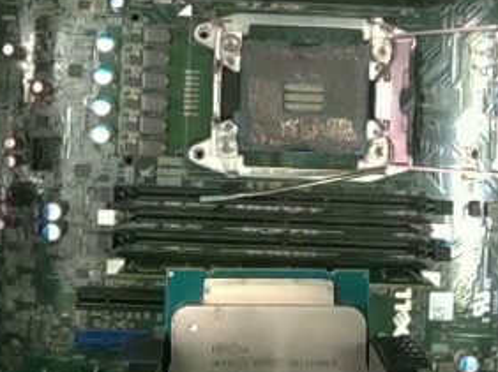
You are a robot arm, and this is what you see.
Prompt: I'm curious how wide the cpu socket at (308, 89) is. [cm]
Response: A grasp on the cpu socket at (308, 89) requires a jaw opening of about 8.7 cm.

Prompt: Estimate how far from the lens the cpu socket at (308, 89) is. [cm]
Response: Along the camera's viewing axis, the cpu socket at (308, 89) is 32.5 cm out.

